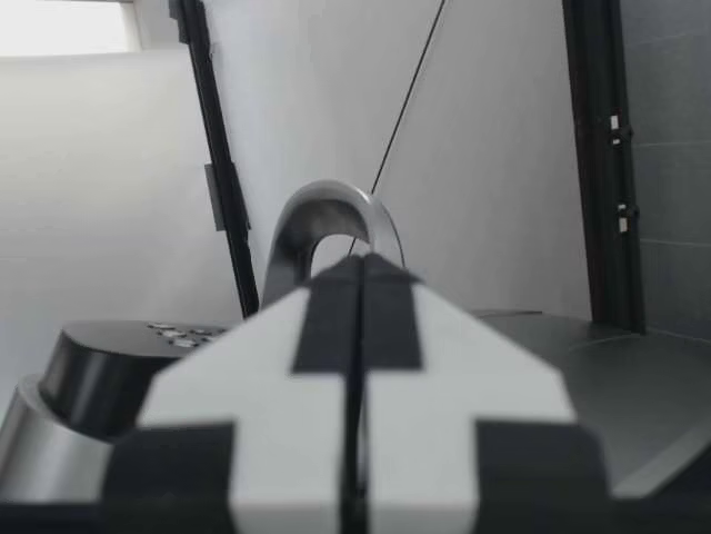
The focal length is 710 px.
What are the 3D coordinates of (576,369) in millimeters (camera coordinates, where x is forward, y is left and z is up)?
(309, -98, -40)

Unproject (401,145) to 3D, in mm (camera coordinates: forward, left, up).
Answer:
(537, -37, 100)

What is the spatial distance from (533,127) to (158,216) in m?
0.535

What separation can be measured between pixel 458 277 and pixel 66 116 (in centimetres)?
52.7

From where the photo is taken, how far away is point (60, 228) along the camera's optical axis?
84.5 cm

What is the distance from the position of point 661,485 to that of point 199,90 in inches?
26.58

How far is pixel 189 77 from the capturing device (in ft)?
2.619

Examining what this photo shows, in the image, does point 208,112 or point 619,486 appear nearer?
point 619,486

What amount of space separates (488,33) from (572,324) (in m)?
0.190

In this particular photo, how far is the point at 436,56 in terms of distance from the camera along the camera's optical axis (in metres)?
0.481

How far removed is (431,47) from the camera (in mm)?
484

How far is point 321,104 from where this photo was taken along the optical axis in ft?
2.034

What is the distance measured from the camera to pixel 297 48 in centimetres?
62.7

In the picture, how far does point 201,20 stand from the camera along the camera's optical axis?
0.759 metres

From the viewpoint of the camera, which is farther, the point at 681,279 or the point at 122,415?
the point at 681,279

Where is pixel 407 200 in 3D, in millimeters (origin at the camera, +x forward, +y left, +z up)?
(550, -42, 59)

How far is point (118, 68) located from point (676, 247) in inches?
25.61

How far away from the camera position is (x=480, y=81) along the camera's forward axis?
0.454 metres

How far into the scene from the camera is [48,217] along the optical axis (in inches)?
33.09

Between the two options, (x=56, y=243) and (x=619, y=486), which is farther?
(x=56, y=243)

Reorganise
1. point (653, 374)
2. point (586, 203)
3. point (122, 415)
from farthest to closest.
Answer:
point (586, 203) → point (653, 374) → point (122, 415)

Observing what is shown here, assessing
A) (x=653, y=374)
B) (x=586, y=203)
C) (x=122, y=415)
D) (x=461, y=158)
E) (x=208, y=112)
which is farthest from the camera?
(x=208, y=112)

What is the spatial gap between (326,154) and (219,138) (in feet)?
0.660
